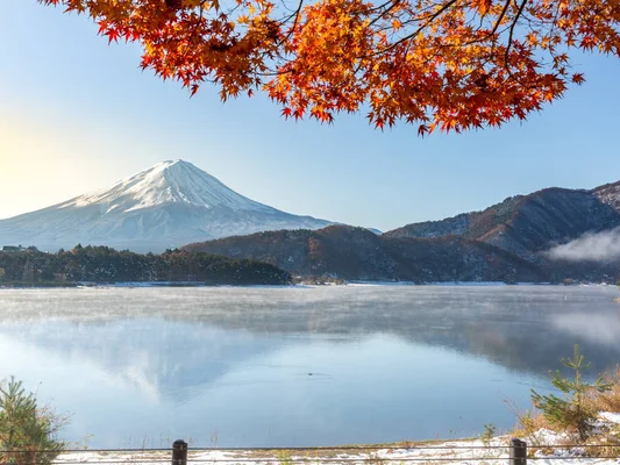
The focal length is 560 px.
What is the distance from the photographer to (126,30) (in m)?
5.39

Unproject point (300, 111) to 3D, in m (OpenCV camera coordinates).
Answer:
(-0.11, -1.45, 6.72)

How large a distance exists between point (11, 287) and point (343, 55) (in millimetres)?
77778

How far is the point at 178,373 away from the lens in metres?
14.9

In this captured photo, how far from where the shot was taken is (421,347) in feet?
66.4

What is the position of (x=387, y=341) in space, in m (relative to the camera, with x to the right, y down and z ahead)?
(2.99, 4.18, 21.64)

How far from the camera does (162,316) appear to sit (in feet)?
101

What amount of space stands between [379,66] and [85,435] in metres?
7.74

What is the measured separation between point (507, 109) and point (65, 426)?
29.4 feet

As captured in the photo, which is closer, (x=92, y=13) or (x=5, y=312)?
(x=92, y=13)

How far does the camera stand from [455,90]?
6.06m

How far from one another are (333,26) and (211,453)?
575 centimetres

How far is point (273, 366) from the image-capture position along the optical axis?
1601cm

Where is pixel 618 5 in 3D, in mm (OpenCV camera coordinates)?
(3262, -2406, 5978)

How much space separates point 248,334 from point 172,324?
5102mm

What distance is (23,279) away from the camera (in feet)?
258

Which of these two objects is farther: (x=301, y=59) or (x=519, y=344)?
(x=519, y=344)

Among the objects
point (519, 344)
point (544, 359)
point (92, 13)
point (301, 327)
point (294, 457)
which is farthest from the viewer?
point (301, 327)

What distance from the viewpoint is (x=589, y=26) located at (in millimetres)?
6403

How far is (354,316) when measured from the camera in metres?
33.2

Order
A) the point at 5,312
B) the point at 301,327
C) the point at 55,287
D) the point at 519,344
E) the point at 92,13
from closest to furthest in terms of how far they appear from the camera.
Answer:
the point at 92,13
the point at 519,344
the point at 301,327
the point at 5,312
the point at 55,287

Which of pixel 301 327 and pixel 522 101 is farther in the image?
pixel 301 327

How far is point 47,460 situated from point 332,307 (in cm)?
3594
